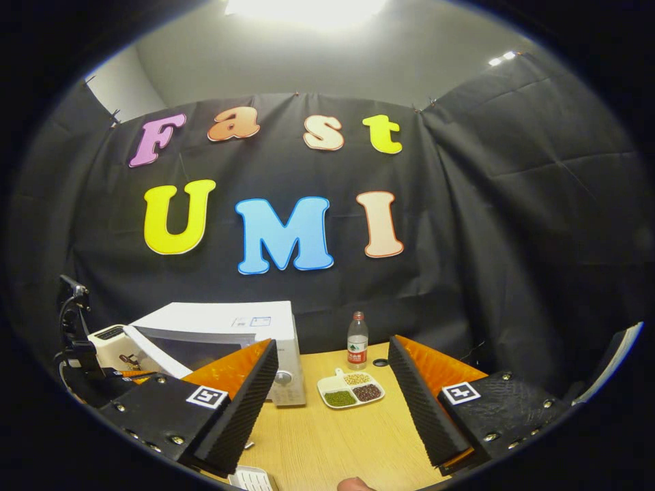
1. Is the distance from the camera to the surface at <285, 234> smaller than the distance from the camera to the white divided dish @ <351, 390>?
no
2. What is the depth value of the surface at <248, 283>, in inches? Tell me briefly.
Measured from the camera, the surface at <248, 283> is 28.0 inches away.
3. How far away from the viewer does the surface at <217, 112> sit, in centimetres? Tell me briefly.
The surface at <217, 112> is at a depth of 75.4 centimetres.
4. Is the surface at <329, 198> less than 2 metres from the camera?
yes
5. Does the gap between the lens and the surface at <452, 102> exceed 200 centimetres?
no
